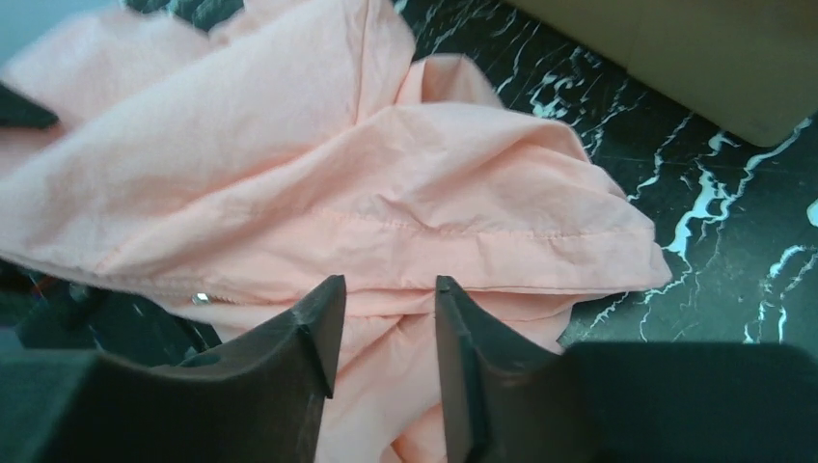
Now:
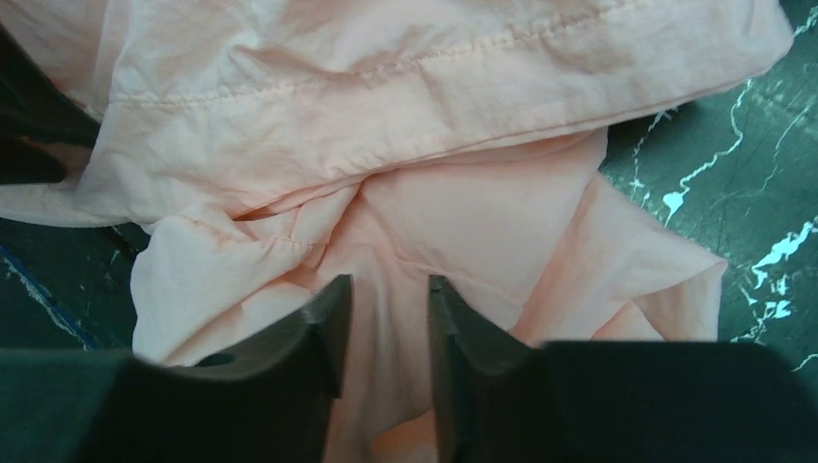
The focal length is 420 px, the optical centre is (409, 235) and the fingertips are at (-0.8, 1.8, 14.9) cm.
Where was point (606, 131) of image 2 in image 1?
[571, 310]
